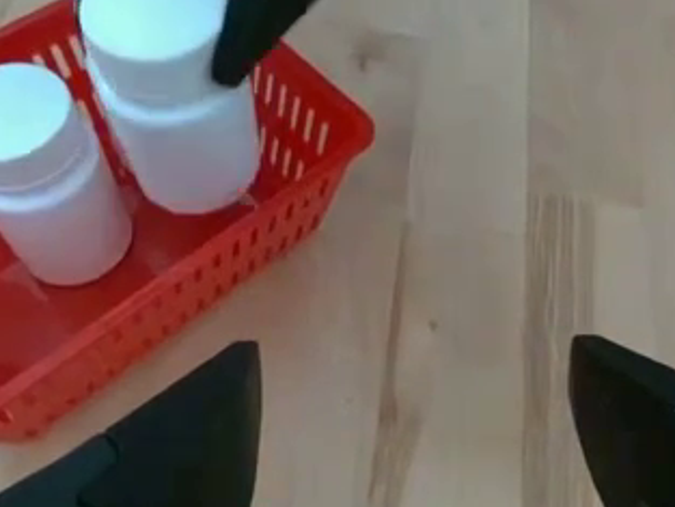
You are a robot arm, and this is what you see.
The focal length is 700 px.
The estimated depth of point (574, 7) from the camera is 32.7 cm.
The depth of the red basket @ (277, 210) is 20.8 cm.
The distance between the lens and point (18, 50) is 23.3 cm.
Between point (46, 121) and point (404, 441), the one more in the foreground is point (46, 121).
